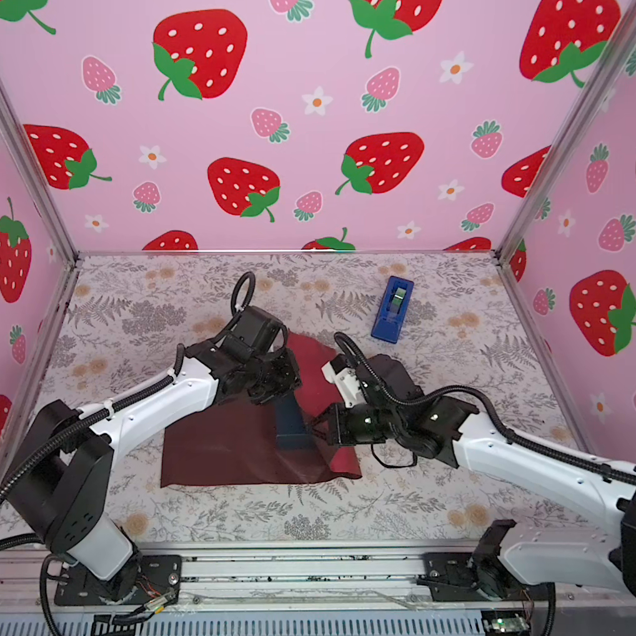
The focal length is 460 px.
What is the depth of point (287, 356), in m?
0.765
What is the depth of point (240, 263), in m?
1.226
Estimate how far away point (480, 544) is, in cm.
69.7
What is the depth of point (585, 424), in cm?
98.0
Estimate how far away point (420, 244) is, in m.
1.266
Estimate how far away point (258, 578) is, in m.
0.768
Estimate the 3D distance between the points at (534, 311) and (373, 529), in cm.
71.3
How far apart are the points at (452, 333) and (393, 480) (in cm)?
39.7
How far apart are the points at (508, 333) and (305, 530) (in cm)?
66.0
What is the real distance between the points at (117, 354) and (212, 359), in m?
0.500
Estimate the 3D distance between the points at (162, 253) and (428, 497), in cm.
87.3
